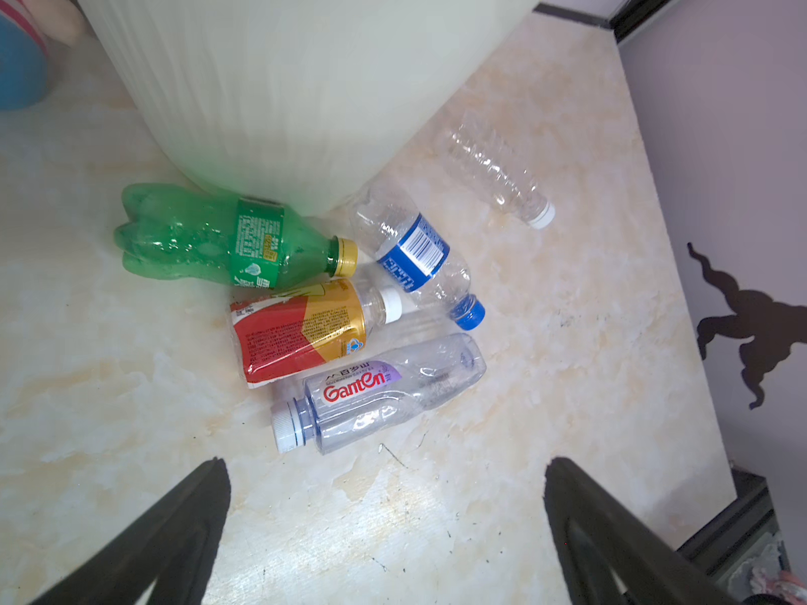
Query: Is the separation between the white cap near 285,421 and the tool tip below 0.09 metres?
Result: No
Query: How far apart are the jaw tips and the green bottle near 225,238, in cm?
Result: 18.8 centimetres
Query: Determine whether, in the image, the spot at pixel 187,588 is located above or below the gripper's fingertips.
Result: Below
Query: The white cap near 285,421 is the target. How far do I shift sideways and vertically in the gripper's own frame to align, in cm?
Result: 6.7 centimetres left, 9.8 centimetres down
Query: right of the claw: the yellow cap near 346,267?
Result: No
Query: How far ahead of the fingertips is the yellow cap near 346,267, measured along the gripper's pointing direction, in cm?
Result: 19.1 centimetres
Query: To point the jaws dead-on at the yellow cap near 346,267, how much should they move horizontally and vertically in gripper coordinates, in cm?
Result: 2.7 centimetres left, 2.1 centimetres down
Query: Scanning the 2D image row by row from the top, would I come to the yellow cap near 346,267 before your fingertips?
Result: Yes
